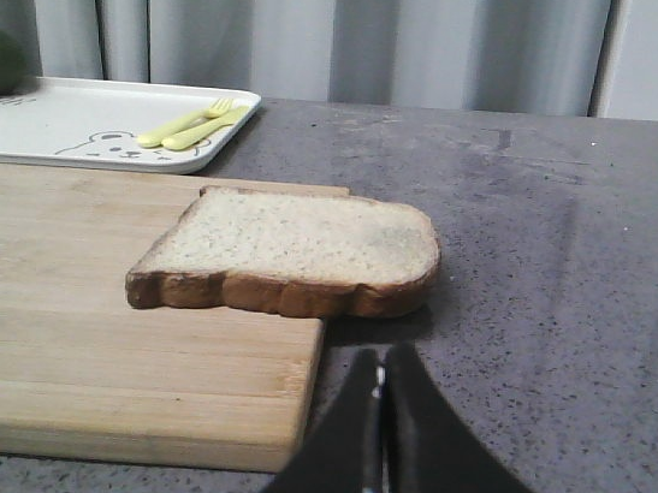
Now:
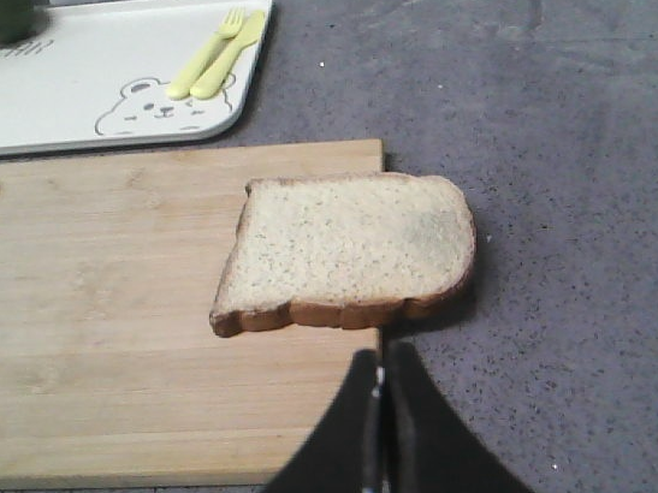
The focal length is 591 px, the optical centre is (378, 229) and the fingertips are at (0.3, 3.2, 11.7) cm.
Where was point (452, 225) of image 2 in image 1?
[416, 239]
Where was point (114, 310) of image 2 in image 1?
[15, 275]
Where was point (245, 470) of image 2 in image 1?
[125, 427]
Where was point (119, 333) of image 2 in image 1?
[13, 293]
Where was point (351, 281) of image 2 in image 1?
[299, 265]
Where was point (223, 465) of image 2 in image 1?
[97, 420]
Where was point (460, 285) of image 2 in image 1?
[420, 282]
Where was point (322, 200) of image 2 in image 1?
[281, 206]
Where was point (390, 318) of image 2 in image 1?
[336, 306]
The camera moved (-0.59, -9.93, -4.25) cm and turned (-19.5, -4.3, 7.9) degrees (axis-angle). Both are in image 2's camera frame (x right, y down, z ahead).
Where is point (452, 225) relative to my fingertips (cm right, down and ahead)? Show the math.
In image 1: (416, 239)
Lens distortion: small
Corrected for the turn = (416, 239) rotated by (19.5, 4.3, -7.9) degrees = (451, 22)
Parallax in y = 22 − 225 = -203 px
Pixels from centre = 22 − 229 = -207 px
Depth = (focal length × move down − pixels from centre × move ahead) / parallax = (591 × (-9.93) − (-207) × (-4.25)) / (-203) = (-5868.63 − 879.75) / (-203) = -6748.38 / (-203) = 33.2 cm
Right of the camera = (x − centre x) × depth / focal length = (452 − 378) × 33.2 / 591 = 4.2 cm
Down from the camera = (y − centre y) × depth / focal length = (225 − 229) × 33.2 / 591 = -0.2 cm
Offset = (right, down, depth) − fingertips = (4.2, -0.2, 33.2) − (0.3, 3.2, 11.7) = (3.9, -3.4, 21.5) cm
If I closed now, would that point be between the fingertips? no
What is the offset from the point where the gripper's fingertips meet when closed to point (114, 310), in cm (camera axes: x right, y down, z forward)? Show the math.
In image 1: (15, 275)
Lens distortion: small
Corrected for the turn = (15, 275) rotated by (19.5, 4.3, -7.9) degrees = (64, 119)
Parallax in y = 119 − 310 = -191 px
Pixels from centre = 119 − 229 = -110 px
Depth = (focal length × move down − pixels from centre × move ahead) / parallax = (591 × (-9.93) − (-110) × (-4.25)) / (-191) = (-5868.63 − 467.5) / (-191) = -6336.13 / (-191) = 33.2 cm
Right of the camera = (x − centre x) × depth / focal length = (114 − 378) × 33.2 / 591 = -14.8 cm
Down from the camera = (y − centre y) × depth / focal length = (310 − 229) × 33.2 / 591 = 4.6 cm
Offset = (right, down, depth) − fingertips = (-14.8, 4.6, 33.2) − (0.3, 3.2, 11.7) = (-15.1, 1.4, 21.5) cm
If I closed now, would that point be between the fingertips? no
